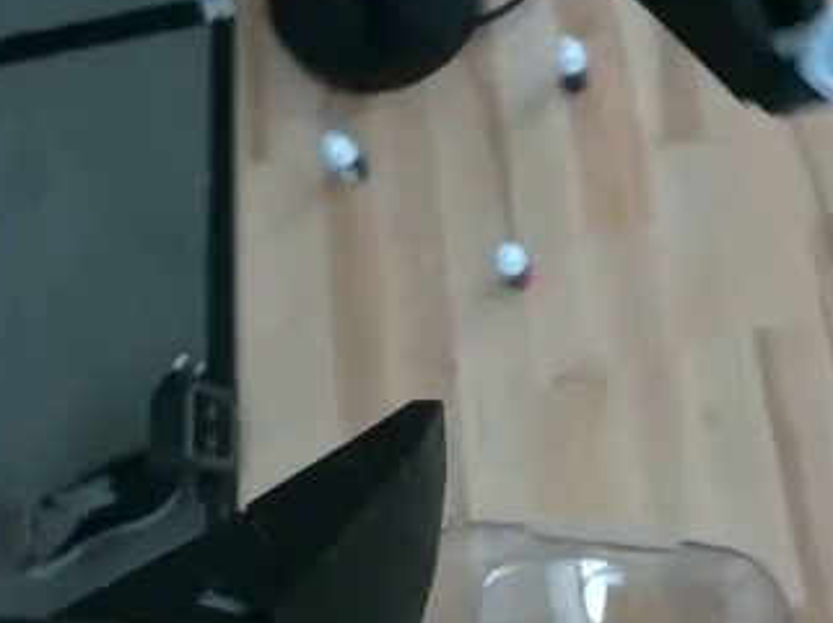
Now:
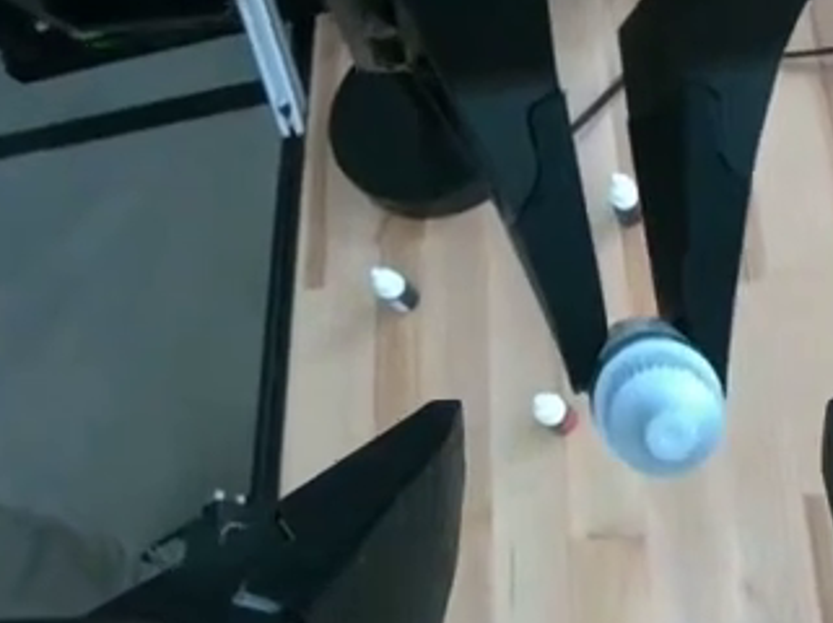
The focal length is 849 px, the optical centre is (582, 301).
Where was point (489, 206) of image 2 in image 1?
[441, 74]
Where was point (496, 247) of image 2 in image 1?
[445, 118]
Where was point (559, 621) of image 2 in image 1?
[529, 460]
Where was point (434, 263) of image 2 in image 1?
[382, 135]
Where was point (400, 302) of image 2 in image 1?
[353, 171]
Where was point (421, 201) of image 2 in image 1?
[368, 73]
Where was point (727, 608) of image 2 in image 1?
[687, 434]
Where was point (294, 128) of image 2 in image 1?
[224, 10]
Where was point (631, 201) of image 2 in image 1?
[581, 64]
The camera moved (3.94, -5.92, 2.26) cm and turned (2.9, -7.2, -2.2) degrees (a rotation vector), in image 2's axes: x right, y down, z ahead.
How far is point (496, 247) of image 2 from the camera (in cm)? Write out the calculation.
Same point in image 1: (445, 118)
Lens distortion: small
With the camera's turn undone = (445, 118) rotated by (-2.9, 7.2, 2.2) degrees = (560, 161)
Parallax in y = 161 - 247 = -86 px
Pixels from centre = 161 - 301 = -140 px
Depth = (focal length * move down - pixels from centre * move ahead) / parallax = (849 * (-5.92) - (-140) * 2.26) / (-86) = (-5026.08 - (-316.4)) / (-86) = -4709.68 / (-86) = 54.8 cm
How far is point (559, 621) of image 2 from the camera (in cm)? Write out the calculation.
Same point in image 1: (529, 460)
Lens distortion: small
With the camera's turn undone = (529, 460) rotated by (-2.9, 7.2, 2.2) degrees = (629, 505)
Parallax in y = 505 - 621 = -116 px
Pixels from centre = 505 - 301 = 204 px
Depth = (focal length * move down - pixels from centre * move ahead) / parallax = (849 * (-5.92) - 204 * 2.26) / (-116) = (-5026.08 - 461.04) / (-116) = -5487.12 / (-116) = 47.3 cm
